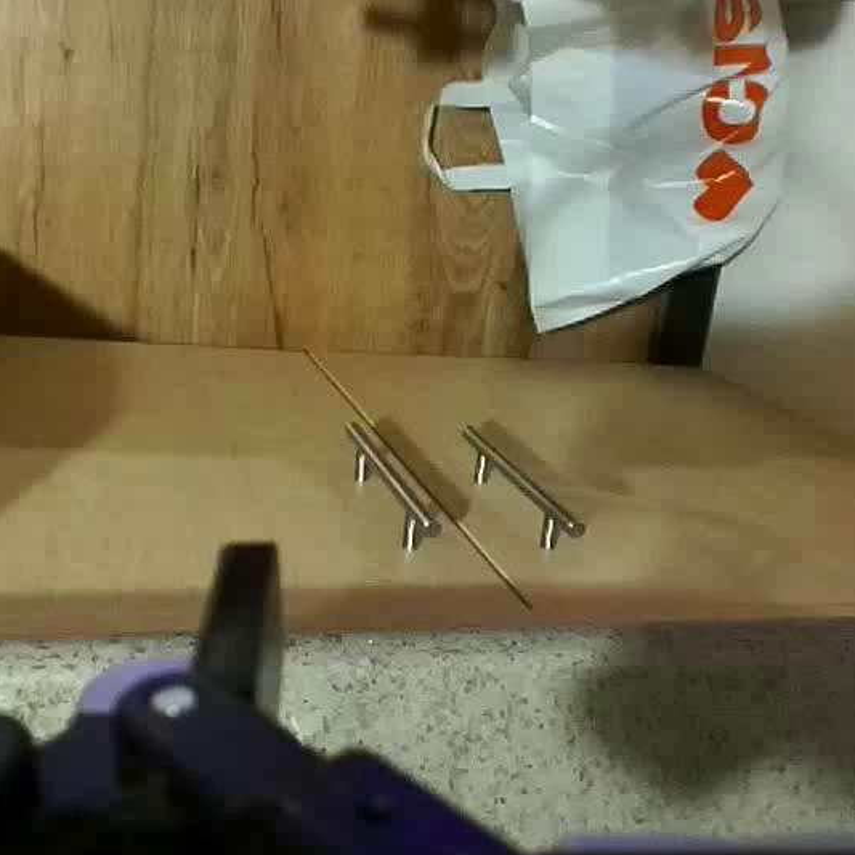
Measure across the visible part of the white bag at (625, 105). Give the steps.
True span ≈ 37.1 cm
Opposite edges: (443, 180), (783, 41)
Span in the image = sqrt((783 - 443)^2 + (180 - 41)^2) = 367 px
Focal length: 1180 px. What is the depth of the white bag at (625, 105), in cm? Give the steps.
Distance = focal length * true span / span in the image = 1180 * 37.1 / 367 = 119.3 cm
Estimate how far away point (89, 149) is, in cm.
120.7
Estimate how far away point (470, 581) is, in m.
0.67
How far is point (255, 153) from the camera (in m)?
1.25
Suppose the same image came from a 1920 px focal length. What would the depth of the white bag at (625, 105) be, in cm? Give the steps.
Distance = focal length * true span / span in the image = 1920 * 37.1 / 367 = 194.1 cm
